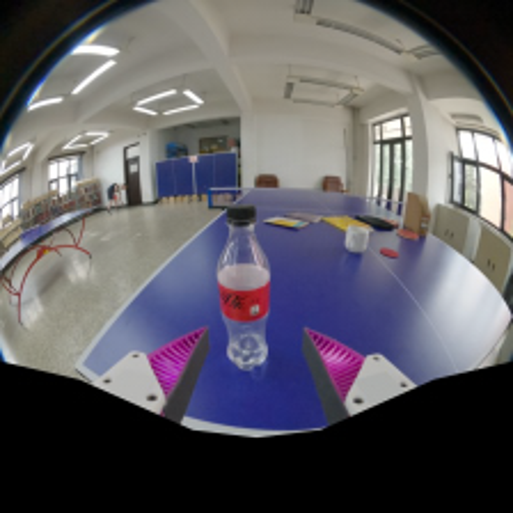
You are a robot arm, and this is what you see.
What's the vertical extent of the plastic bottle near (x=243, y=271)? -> about 241 mm
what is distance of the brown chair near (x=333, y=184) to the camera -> about 5888 mm
